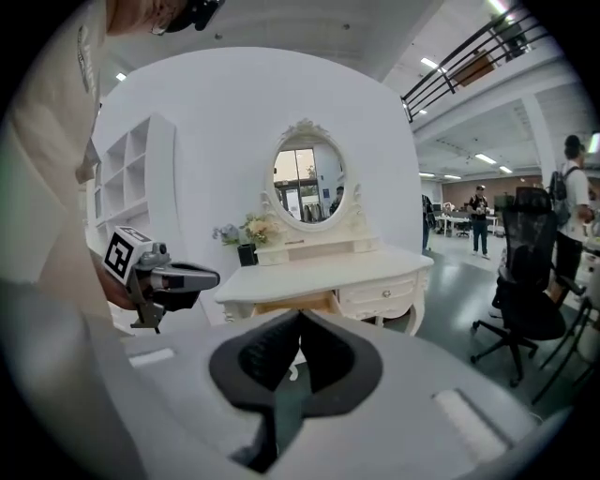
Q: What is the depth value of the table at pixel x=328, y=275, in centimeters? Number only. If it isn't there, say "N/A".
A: 59.6
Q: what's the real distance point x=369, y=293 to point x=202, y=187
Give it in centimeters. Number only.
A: 120.3
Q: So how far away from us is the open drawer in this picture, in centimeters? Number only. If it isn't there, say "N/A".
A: 59.5
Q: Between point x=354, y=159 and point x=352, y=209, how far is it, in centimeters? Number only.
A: 34.5
